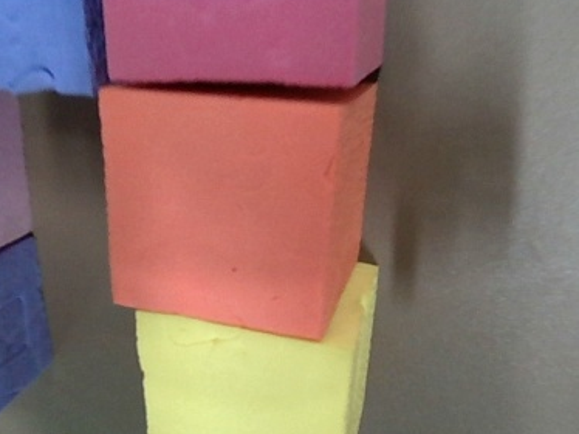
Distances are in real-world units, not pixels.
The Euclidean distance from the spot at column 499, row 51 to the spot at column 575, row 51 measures 2.1 centimetres.
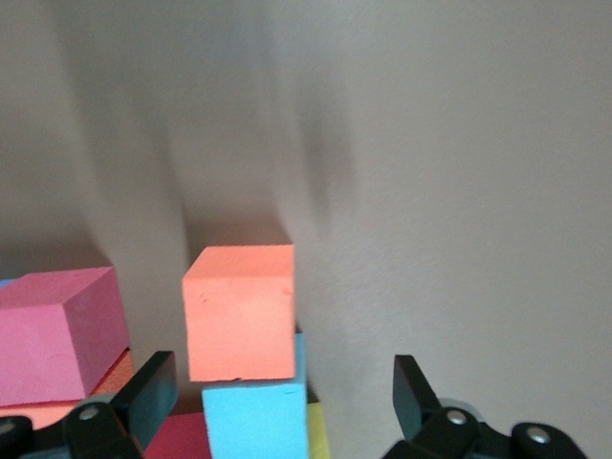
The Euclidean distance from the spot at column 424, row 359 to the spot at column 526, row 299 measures 8.5 centimetres.
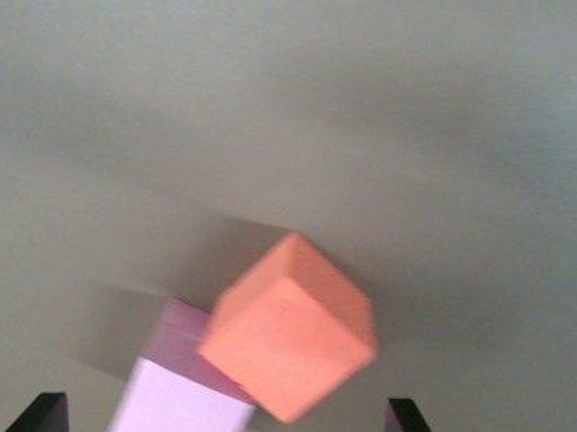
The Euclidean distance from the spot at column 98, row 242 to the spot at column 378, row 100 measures 18.0 centimetres.
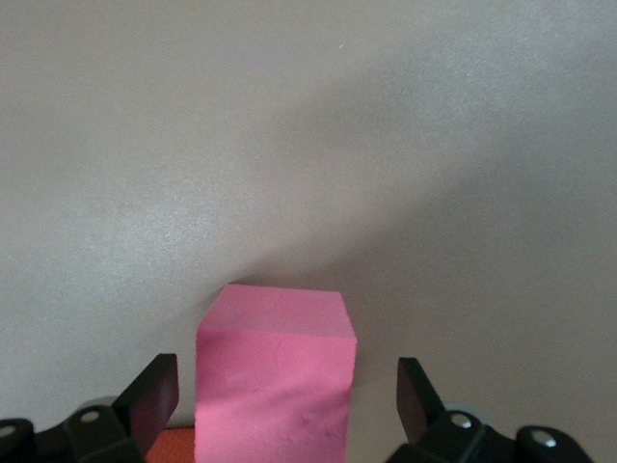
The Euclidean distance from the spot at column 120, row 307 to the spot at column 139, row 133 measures 9.1 centimetres.
